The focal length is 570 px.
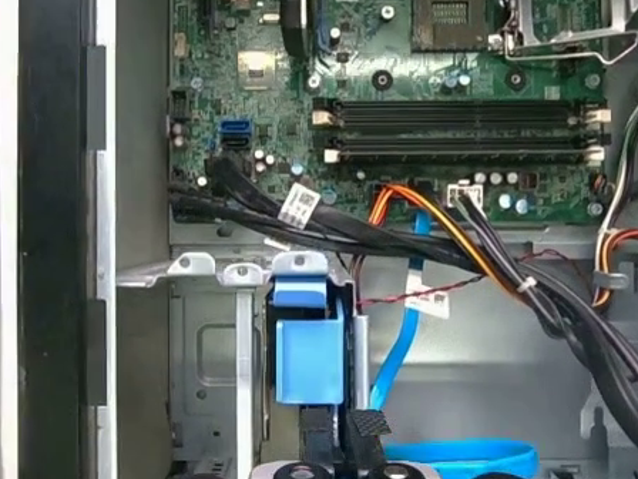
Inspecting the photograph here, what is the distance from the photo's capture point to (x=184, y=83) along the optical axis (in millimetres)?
316

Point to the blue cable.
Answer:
(398, 362)

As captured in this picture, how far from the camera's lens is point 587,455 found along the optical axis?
1.118 feet

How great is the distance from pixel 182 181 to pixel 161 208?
2.0 cm

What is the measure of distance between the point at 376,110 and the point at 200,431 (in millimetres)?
211

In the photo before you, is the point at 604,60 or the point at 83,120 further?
the point at 604,60

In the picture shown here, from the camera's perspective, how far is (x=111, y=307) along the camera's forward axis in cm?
16.9

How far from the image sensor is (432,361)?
0.34 metres

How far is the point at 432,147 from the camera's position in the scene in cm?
30.4

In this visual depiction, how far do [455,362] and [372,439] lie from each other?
207 millimetres

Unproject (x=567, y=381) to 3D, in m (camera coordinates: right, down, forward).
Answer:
(0.147, 0.084, 0.340)

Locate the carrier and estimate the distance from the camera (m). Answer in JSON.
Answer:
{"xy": [309, 347], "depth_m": 0.179}

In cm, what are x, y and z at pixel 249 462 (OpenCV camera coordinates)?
(-2.2, 7.1, 18.2)

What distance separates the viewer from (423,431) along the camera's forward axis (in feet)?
1.11

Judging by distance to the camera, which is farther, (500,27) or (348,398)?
(500,27)

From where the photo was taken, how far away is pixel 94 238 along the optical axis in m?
0.17

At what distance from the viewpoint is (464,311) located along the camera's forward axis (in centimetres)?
33.9

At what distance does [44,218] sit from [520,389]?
0.930 feet

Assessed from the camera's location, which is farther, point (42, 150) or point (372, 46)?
point (372, 46)
